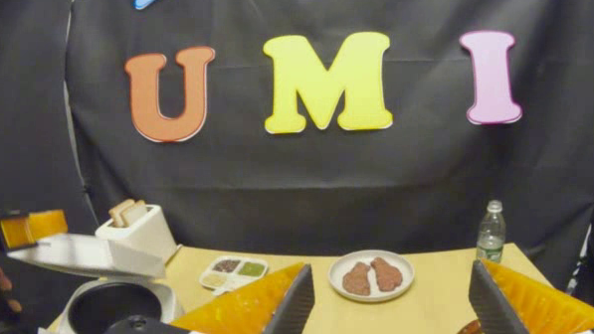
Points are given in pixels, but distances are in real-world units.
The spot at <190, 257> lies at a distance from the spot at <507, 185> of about 100 cm.
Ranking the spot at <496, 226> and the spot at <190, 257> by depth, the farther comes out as the spot at <190, 257>.
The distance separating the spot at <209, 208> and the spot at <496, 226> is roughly 80 cm.
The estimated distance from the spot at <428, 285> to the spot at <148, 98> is 97 cm.
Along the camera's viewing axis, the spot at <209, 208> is 98 cm out.
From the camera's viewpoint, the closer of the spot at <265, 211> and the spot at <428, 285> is the spot at <428, 285>.
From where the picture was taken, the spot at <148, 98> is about 91 cm away.
